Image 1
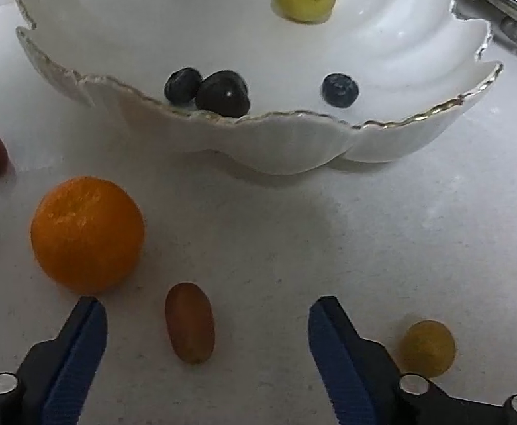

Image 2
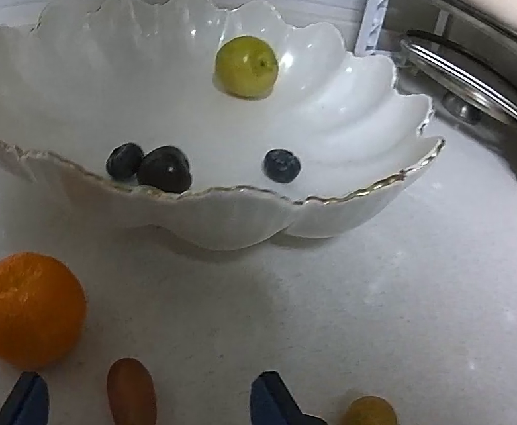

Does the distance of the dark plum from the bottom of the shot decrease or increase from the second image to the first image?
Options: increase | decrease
increase
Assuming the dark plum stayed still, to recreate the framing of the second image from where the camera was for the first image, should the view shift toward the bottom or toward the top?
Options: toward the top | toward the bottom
toward the top
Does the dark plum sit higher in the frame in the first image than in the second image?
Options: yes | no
yes
